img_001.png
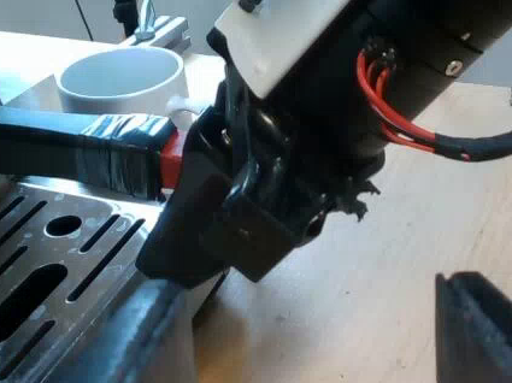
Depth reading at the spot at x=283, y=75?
Roughly 8.7 inches.
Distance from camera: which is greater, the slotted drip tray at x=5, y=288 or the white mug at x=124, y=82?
The white mug.
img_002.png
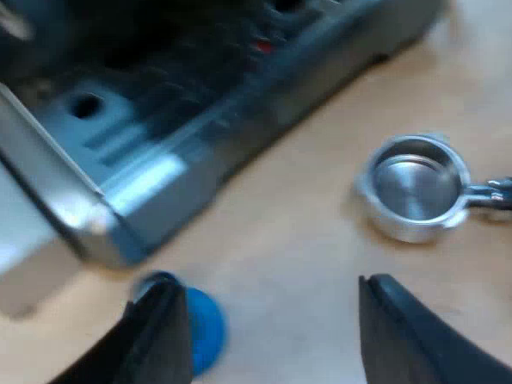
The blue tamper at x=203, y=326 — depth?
Roughly 11.3 inches.
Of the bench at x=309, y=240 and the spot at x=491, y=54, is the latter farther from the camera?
Yes.
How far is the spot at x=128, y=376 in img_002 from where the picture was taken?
Roughly 3.1 inches.
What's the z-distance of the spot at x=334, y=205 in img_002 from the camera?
Roughly 13.4 inches.
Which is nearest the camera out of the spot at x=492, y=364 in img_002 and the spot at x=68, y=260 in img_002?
The spot at x=492, y=364 in img_002.
